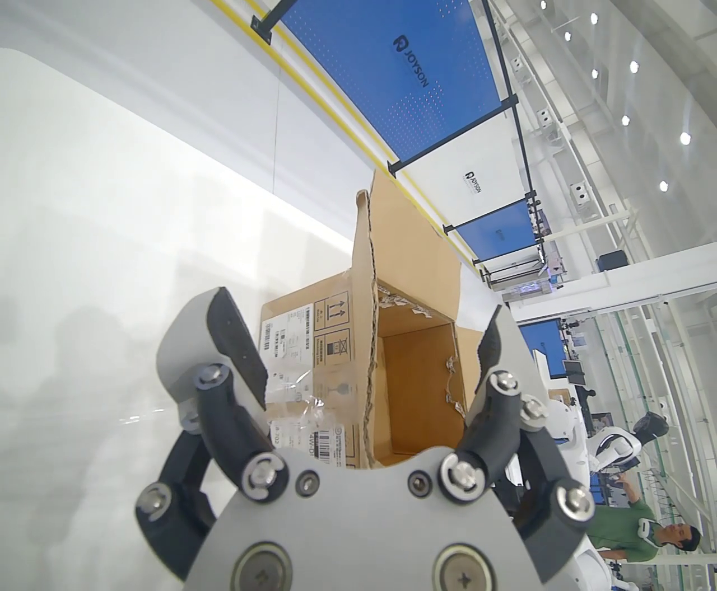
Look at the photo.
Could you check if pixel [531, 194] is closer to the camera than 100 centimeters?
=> No.
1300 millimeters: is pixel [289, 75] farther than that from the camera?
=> Yes.
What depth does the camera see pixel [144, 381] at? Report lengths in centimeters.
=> 23.7 centimeters.
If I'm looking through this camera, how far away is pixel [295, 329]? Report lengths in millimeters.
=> 296 millimeters.
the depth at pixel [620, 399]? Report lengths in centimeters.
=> 626.8 centimeters.
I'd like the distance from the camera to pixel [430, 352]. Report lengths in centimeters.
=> 51.5 centimeters.
